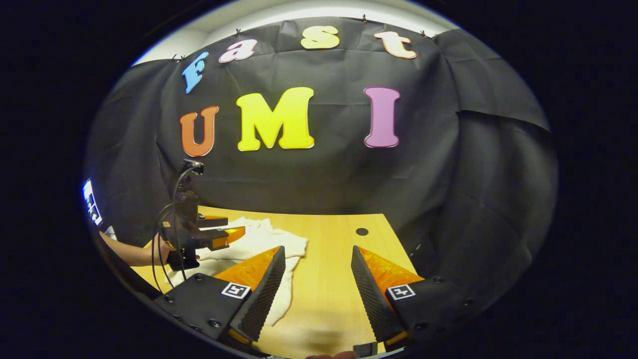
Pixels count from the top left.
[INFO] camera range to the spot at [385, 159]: 67 cm
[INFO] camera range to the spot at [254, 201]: 78 cm
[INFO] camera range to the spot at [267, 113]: 62 cm
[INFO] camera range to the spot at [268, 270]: 10 cm
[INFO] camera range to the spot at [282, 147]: 68 cm
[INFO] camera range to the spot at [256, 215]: 77 cm
